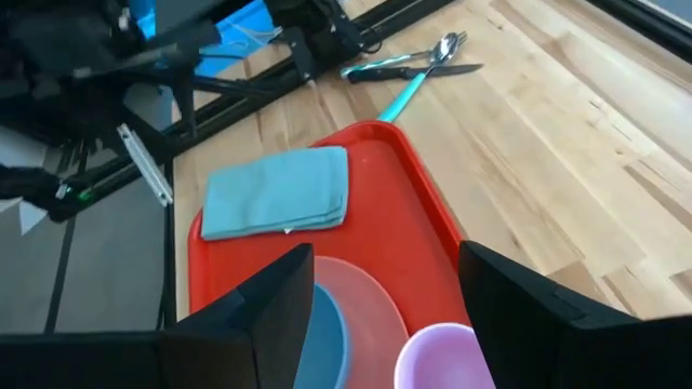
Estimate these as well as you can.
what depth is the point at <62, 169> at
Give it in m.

It's 2.586 m away.

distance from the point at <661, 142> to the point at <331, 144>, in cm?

About 40.1 cm apart.

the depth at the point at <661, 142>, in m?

The point at <661, 142> sits about 0.377 m away.

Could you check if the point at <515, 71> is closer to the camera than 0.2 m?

No

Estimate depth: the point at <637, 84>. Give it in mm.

It's roughly 418 mm from the lens.

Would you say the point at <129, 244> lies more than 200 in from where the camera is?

No

